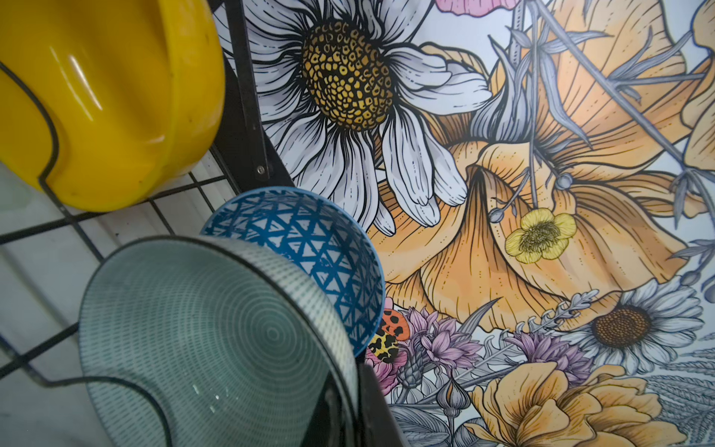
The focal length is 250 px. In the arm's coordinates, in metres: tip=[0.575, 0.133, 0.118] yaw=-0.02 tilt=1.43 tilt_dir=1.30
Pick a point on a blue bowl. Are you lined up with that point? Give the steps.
Blue bowl: pixel (310, 248)
Spot straight below the gripper: (209, 413)
Offset right in the image ~ 0.016 m
Offset up in the image ~ 0.099 m
Image right, in the arm's axes = (cos(yaw), sin(yaw)) = (cos(-0.02), sin(-0.02)) = (1.000, -0.020)
Image up, in the arm's axes = (-sin(yaw), cos(yaw)) = (0.020, 1.000)
Move = offset right * image right + offset up * image up = 0.016 * (1.000, -0.020) + 0.099 * (0.020, 1.000) = (0.018, 0.099) m
Target = tip + move = (0.575, 0.133) + (0.018, 0.099) = (0.593, 0.232) m
Length of the move = sqrt(0.018**2 + 0.099**2) = 0.101 m
Lined up (within 0.02 m)? 0.101 >= 0.02, so no
